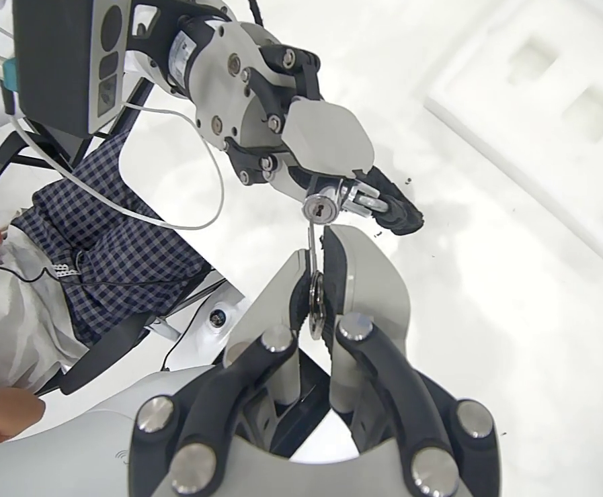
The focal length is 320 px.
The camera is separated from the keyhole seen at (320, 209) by 16.3 centimeters.
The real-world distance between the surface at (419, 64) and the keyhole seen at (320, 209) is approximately 36.6 centimeters.
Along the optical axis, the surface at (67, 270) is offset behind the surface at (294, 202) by 19.9 centimeters.
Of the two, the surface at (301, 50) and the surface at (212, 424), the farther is the surface at (301, 50).
